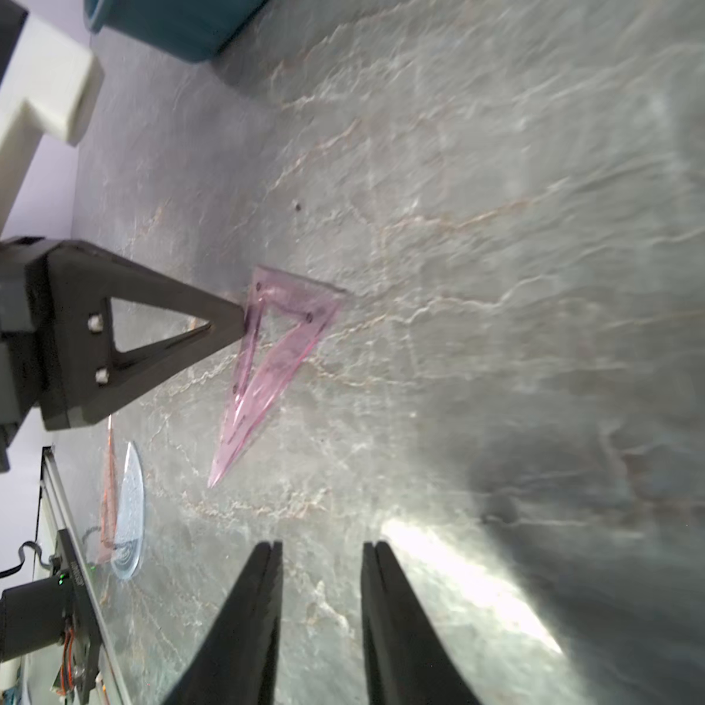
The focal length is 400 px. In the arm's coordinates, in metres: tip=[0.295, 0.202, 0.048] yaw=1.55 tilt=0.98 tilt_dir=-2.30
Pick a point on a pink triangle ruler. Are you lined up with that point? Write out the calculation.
Pink triangle ruler: at (304, 299)
Spot straight below the gripper: (418, 530)
Error right in the image ≈ -0.054 m
Error up in the image ≈ 0.075 m
Image right, in the arm's axes = (cos(yaw), sin(yaw)) = (cos(1.55), sin(1.55)) = (0.021, 1.000)
Image up, in the arm's axes = (-sin(yaw), cos(yaw)) = (-1.000, 0.021)
Move = error right × image right + error up × image up = -0.054 × (0.021, 1.000) + 0.075 × (-1.000, 0.021) = (-0.076, -0.052) m
New position = tip + move = (0.295, 0.202) + (-0.076, -0.052) = (0.219, 0.150) m
Length of the move = √((-0.076)² + (-0.052)²) = 0.092 m
Lined up (within 0.02 m)? 0.092 ≥ 0.02, so no
